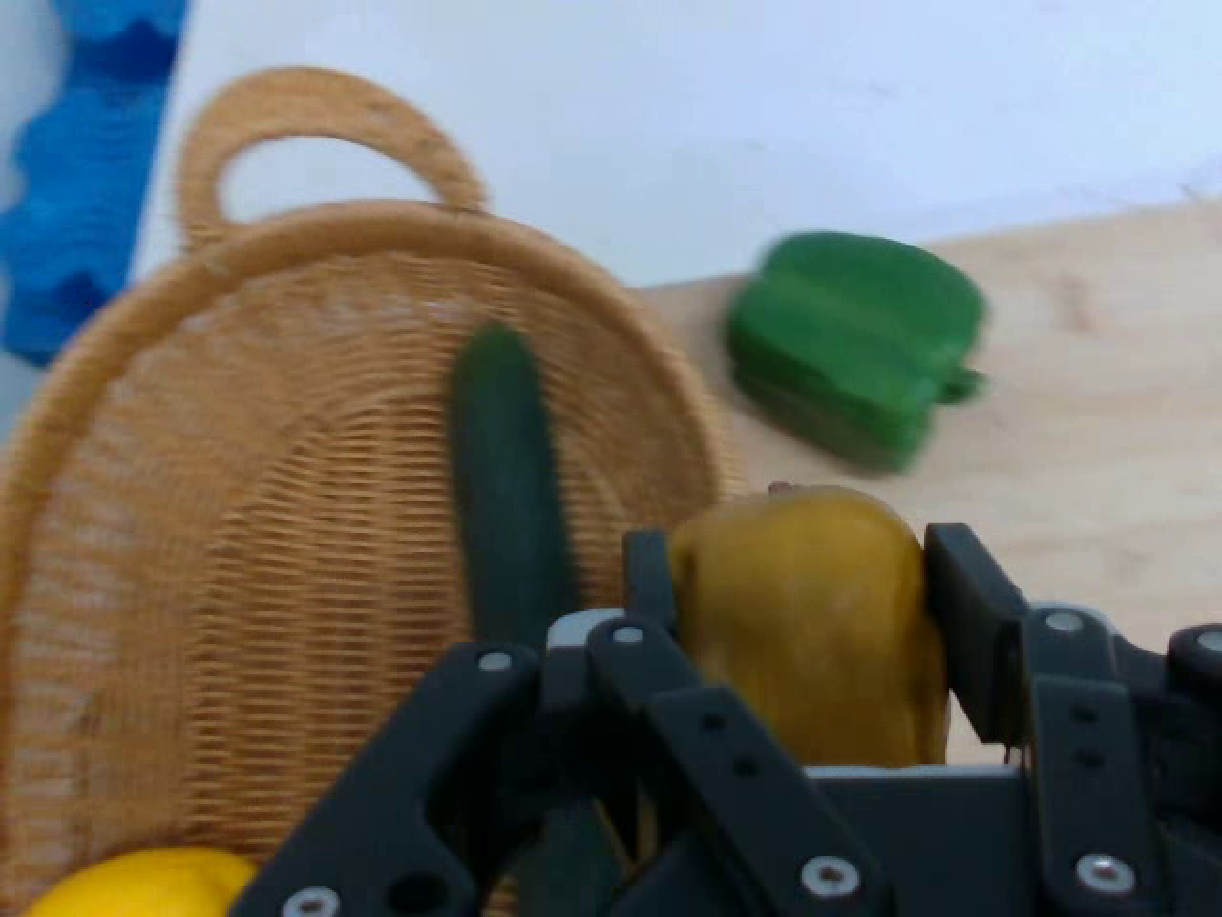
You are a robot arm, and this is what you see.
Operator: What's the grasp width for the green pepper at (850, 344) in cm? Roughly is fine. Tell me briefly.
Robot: Approximately 8 cm.
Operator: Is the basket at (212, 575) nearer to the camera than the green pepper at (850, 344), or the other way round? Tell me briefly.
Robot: The green pepper.
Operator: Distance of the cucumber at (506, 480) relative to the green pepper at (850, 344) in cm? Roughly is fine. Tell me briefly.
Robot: About 12 cm, straight-line.
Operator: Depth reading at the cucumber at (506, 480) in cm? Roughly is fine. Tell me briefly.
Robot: About 40 cm from the camera.
